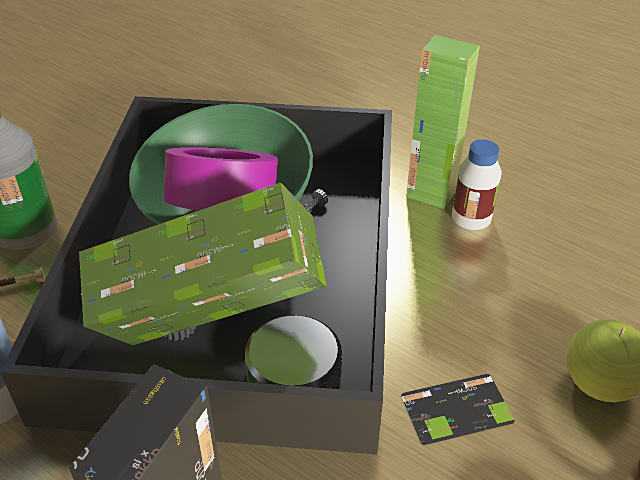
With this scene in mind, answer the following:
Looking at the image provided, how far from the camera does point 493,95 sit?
3.378 feet

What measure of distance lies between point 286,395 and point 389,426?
115 mm

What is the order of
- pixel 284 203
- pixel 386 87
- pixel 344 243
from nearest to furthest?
pixel 284 203
pixel 344 243
pixel 386 87

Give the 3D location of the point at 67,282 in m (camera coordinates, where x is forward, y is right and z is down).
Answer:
(0.697, -0.232, 0.039)

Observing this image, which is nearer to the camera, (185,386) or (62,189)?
(185,386)

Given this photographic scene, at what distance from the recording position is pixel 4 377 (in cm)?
59.8

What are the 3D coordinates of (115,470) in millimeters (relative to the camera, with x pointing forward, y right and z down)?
(436, -118, 133)

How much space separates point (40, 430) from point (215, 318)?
0.570ft

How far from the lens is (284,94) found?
1028mm

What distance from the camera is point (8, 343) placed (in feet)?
2.047

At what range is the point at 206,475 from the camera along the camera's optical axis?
527 mm

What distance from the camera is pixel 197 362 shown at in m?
0.692

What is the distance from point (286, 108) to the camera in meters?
0.869

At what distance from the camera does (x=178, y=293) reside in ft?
2.029

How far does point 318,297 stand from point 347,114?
0.767ft

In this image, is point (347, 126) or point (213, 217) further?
point (347, 126)

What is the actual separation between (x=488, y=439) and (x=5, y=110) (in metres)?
0.742

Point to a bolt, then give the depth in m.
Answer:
(317,199), 0.843 m
